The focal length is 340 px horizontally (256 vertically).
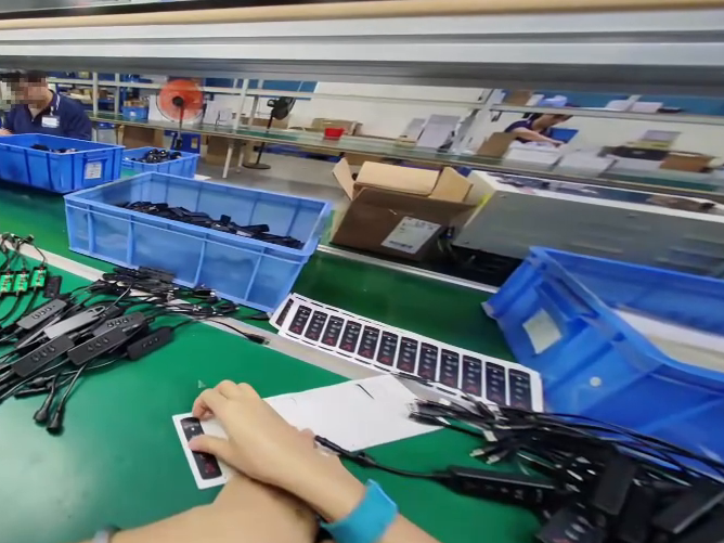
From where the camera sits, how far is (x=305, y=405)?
0.461 m

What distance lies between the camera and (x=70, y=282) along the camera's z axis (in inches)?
18.56

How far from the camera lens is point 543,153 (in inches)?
193.60

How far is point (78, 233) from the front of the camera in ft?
1.768

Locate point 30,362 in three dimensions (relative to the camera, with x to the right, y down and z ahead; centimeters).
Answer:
(-35.4, 16.0, 30.2)

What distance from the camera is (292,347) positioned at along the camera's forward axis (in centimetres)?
55.0

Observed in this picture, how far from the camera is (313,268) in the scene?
98.8cm

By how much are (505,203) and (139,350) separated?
2.734 feet

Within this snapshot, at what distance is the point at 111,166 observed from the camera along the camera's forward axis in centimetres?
100.5

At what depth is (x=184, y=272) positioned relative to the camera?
0.587 meters

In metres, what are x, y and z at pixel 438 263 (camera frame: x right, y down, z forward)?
(0.166, -0.030, 1.090)

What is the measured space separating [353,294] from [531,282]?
1.133 feet

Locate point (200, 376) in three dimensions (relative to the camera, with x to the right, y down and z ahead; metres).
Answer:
(-0.183, 0.186, 0.432)

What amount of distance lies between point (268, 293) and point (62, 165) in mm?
844

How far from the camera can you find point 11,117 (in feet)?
3.773
